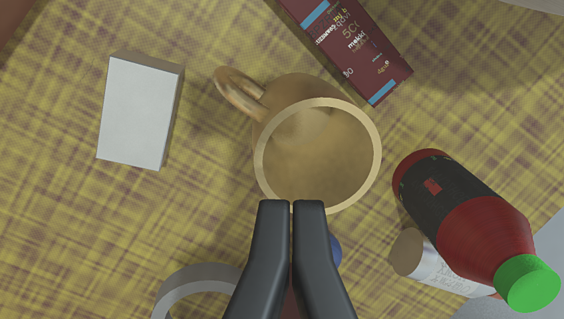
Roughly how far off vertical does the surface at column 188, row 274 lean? 0 deg
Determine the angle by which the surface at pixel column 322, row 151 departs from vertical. 6 deg
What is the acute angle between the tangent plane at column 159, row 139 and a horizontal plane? 0 deg
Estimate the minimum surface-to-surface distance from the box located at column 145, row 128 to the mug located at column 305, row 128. 2.5cm
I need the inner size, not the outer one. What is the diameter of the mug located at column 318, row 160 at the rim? 6.2cm
